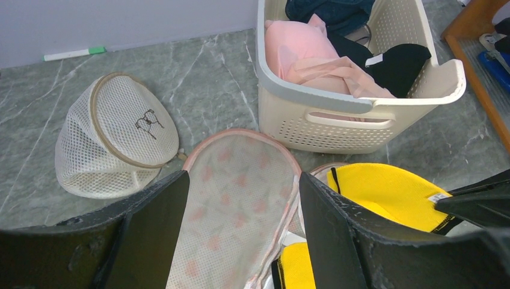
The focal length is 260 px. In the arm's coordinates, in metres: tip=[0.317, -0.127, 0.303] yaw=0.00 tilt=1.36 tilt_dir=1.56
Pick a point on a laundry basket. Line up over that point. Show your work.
Laundry basket: at (302, 111)
Where the gripper would land: (241, 238)
Gap right in the image ≈ 0.076 m
Gap up in the image ≈ 0.148 m
Image right, in the arm's axes = (cos(yaw), sin(yaw)) = (cos(0.00), sin(0.00)) = (1.000, 0.000)
Image up, in the arm's axes = (-sin(yaw), cos(yaw)) = (0.000, 1.000)
Move = gap right * image right + gap up * image up = 0.076 * (1.000, 0.000) + 0.148 * (0.000, 1.000) = (0.076, 0.148) m
Goal = tip + move = (0.317, -0.127) + (0.076, 0.148) = (0.393, 0.021) m
Distance to move = sqrt(0.076^2 + 0.148^2) = 0.166 m
Lined up before the move (within 0.02 m)? 0.166 >= 0.02, so no
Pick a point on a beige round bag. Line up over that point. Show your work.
Beige round bag: at (117, 141)
Where the gripper would land: (241, 238)
Gap right in the image ≈ -0.174 m
Gap up in the image ≈ 0.112 m
Image right, in the arm's axes = (cos(yaw), sin(yaw)) = (cos(0.00), sin(0.00)) = (1.000, 0.000)
Image up, in the arm's axes = (-sin(yaw), cos(yaw)) = (0.000, 1.000)
Move = gap right * image right + gap up * image up = -0.174 * (1.000, 0.000) + 0.112 * (0.000, 1.000) = (-0.174, 0.112) m
Goal = tip + move = (0.317, -0.127) + (-0.174, 0.112) = (0.143, -0.015) m
Distance to move = sqrt((-0.174)^2 + 0.112^2) = 0.207 m
Lined up before the move (within 0.02 m)? 0.207 >= 0.02, so no
